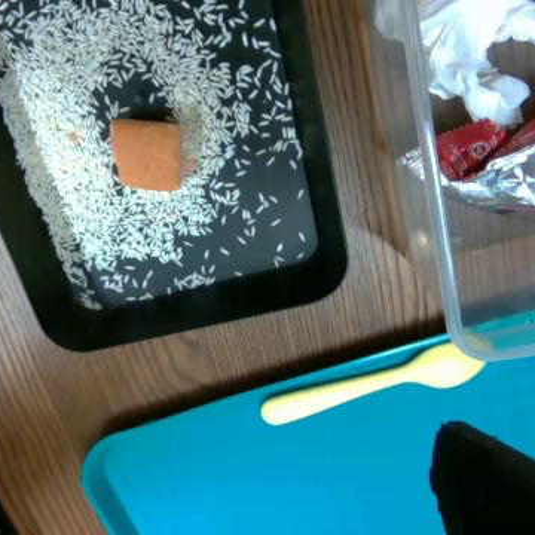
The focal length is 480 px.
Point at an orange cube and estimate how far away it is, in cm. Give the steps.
Pixel: (146, 141)
Edges: (146, 121), (146, 189)
Apparent size = 189 - 121 = 68 px
Real size ≈ 3.7 cm
Distance = focal length · real size / apparent size = 480 · 3.7 / 68 = 26.1 cm
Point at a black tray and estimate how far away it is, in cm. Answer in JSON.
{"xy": [82, 329], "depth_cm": 31.5}
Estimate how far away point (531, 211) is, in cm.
27.2
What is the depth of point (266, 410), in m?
0.346
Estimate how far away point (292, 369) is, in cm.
34.3
